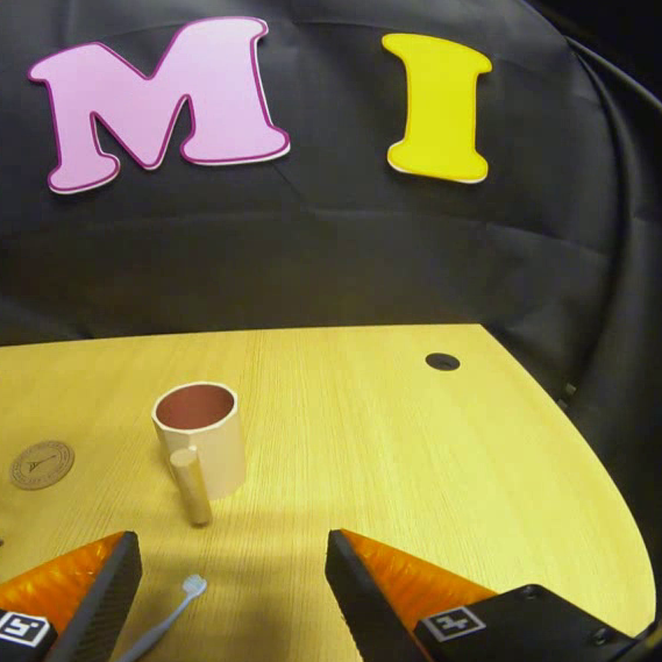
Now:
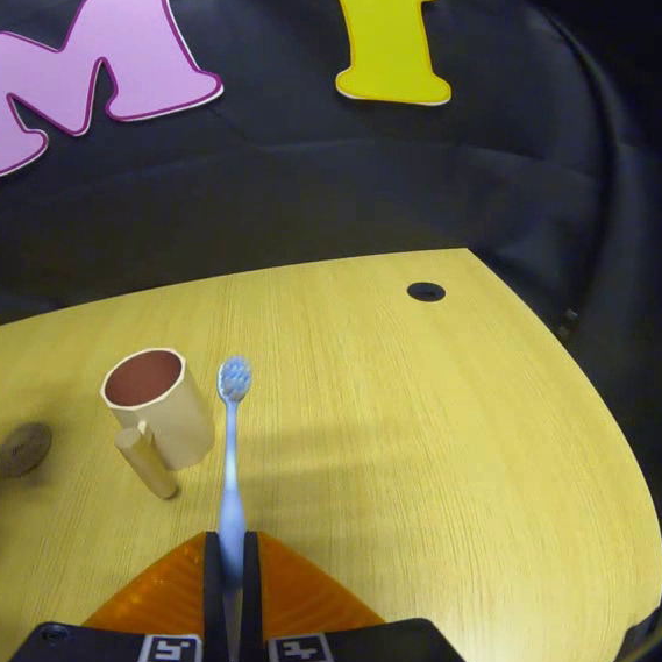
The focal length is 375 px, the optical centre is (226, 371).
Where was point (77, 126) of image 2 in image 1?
[150, 159]
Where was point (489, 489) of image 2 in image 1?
[497, 529]
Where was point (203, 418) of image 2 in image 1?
[240, 453]
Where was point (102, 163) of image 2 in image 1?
[165, 201]
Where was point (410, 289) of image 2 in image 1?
[427, 358]
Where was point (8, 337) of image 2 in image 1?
[30, 357]
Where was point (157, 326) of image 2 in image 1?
[187, 367]
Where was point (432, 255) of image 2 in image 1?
[448, 329]
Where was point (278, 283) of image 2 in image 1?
[306, 340]
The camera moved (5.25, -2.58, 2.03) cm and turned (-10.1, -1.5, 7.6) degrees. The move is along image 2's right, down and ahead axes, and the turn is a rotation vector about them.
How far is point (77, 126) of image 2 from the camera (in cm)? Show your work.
In image 1: (150, 159)
Lens distortion: too large to triangulate
Depth: about 36.6 cm
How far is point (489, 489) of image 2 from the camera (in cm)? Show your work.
In image 1: (497, 529)
Lens distortion: too large to triangulate
Depth: about 23.8 cm
